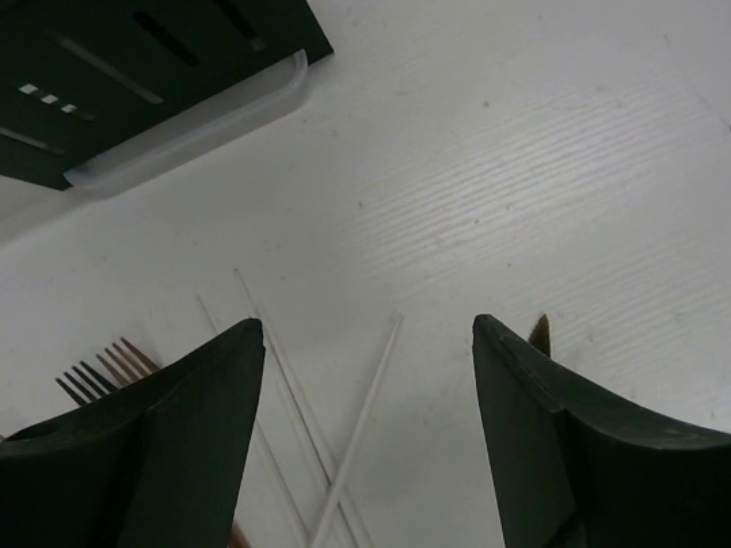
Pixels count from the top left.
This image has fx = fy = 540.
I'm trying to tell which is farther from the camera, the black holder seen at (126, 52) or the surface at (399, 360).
The surface at (399, 360).
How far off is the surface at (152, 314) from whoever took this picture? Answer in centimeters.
31.7 cm.
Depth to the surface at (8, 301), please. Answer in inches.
13.2 in.
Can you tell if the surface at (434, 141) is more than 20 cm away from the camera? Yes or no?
Yes.
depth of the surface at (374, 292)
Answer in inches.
11.5 in.
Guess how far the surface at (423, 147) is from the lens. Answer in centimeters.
29.1 cm.
